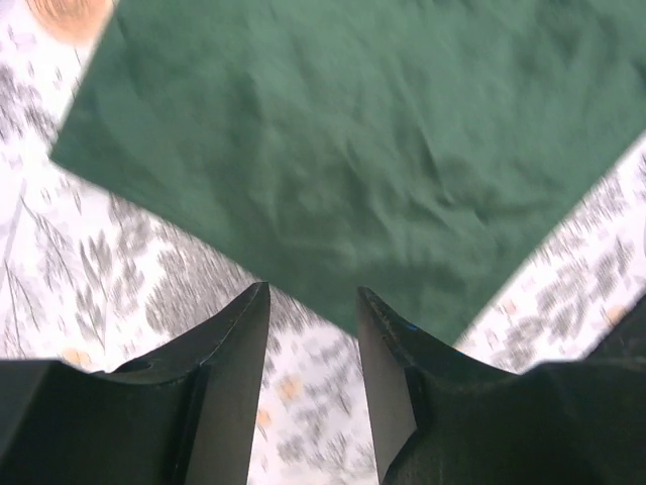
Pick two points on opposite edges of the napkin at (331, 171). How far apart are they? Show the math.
Physical size: about 27.4 cm
Edges: (72, 171), (606, 171)
Size in pixels = 606 - 72 = 534 px
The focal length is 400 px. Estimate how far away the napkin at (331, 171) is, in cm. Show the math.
Depth = focal length * physical size / size in pixels = 400 * 27.4 / 534 = 20.5 cm
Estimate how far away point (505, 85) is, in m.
0.189
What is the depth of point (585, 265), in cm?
22.1
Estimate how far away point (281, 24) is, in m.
0.179
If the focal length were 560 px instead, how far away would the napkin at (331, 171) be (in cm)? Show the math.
Depth = focal length * physical size / size in pixels = 560 * 27.4 / 534 = 28.7 cm
